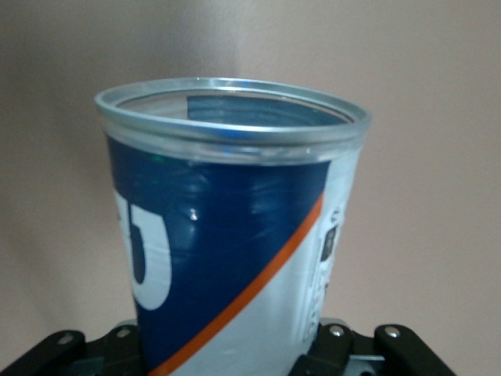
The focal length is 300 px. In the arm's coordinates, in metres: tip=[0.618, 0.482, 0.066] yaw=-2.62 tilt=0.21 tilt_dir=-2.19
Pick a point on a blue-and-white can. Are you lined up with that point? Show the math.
Blue-and-white can: pixel (234, 235)
Spot straight below the gripper: (219, 263)
Gap right in the image ≈ -0.007 m (measured parallel to the ground, though from here the point appears right of the landing spot)
Gap up in the image ≈ 0.047 m
Image right, in the arm's axes = (cos(yaw), sin(yaw)) = (cos(-2.62), sin(-2.62)) = (-0.867, -0.498)
Image up, in the arm's axes = (-sin(yaw), cos(yaw)) = (0.498, -0.867)
Move = gap right · image right + gap up · image up = -0.007 · (-0.867, -0.498) + 0.047 · (0.498, -0.867) = (0.029, -0.037) m
New position = tip + move = (0.618, 0.482) + (0.029, -0.037) = (0.647, 0.445) m
Distance to move = √(0.029² + (-0.037)²) = 0.047 m
Lined up (within 0.02 m)? 0.047 ≥ 0.02, so no
